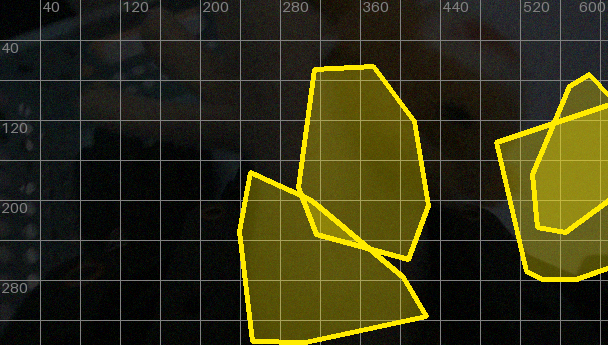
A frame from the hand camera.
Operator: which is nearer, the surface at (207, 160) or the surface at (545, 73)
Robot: The surface at (207, 160).
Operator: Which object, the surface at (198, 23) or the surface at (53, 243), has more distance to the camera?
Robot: The surface at (198, 23).
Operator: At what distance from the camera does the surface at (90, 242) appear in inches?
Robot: 7.9 inches.
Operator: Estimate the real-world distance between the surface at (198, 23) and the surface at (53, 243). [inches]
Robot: 7.1 inches.
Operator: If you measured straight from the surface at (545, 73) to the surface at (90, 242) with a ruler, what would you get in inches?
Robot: 14.4 inches.
